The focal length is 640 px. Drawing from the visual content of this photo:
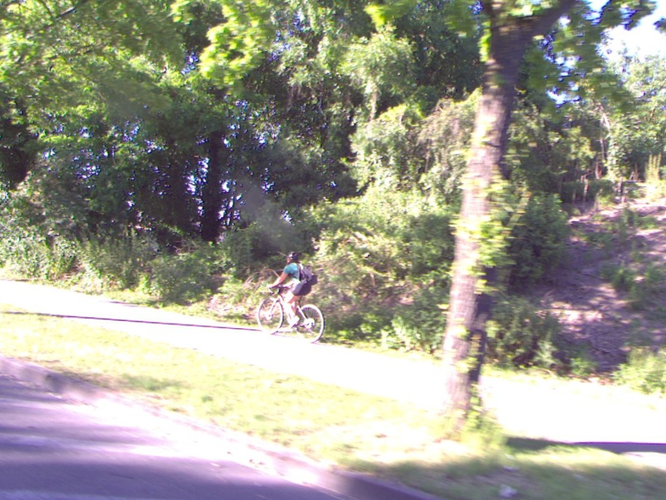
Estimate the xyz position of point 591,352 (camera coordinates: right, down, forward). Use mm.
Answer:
(5130, 1940, 12073)

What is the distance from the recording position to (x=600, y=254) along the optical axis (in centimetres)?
1524

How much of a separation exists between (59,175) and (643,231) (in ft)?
57.8

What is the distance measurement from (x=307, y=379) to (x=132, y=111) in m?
15.1

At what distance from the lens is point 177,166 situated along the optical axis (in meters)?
24.0

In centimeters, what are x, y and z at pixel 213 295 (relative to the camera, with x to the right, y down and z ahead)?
(-305, 113, 1693)

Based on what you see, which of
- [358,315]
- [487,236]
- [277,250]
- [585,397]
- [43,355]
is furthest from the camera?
[277,250]

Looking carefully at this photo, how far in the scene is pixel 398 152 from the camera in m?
18.1

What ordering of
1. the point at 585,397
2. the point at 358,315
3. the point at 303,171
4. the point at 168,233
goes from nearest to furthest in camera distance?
the point at 585,397, the point at 358,315, the point at 303,171, the point at 168,233

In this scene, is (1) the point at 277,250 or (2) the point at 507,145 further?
(1) the point at 277,250

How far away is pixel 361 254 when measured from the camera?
50.7 feet

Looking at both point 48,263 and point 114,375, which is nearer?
point 114,375

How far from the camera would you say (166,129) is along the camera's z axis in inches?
852

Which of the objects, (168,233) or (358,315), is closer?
(358,315)

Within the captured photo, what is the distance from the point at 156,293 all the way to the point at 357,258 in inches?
226

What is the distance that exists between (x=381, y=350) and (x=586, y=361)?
12.5 ft

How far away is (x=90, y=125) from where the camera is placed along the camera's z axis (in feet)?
72.8

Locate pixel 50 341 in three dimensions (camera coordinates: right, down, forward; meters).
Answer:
(-4.06, 1.30, 9.72)

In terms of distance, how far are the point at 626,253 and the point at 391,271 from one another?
5.87 meters

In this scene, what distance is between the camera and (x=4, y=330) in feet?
33.6

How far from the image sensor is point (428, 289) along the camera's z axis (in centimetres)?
1268

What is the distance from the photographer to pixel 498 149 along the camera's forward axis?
19.0 ft

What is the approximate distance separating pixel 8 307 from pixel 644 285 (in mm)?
13283
